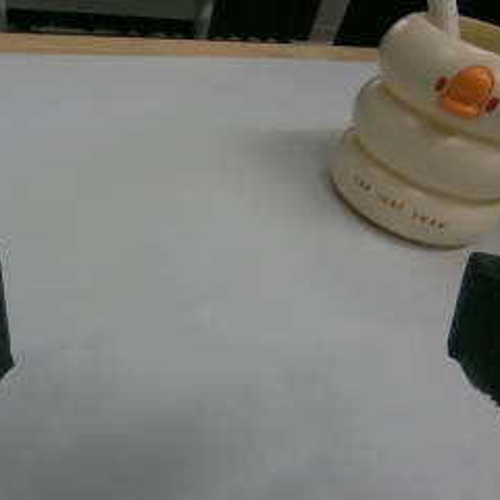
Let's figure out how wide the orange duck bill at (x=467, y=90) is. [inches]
0.6 inches
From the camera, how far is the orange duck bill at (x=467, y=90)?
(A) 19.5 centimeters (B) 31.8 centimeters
A
